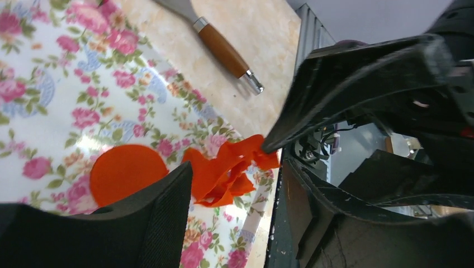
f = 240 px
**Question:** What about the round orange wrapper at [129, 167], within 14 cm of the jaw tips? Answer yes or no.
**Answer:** yes

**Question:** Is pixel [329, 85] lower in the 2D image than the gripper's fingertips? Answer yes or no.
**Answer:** No.

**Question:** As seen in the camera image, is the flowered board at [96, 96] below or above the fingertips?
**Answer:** In the camera image, the flowered board at [96, 96] is above the fingertips.

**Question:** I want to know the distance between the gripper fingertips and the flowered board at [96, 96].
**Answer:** 14.9 cm from the fingertips.

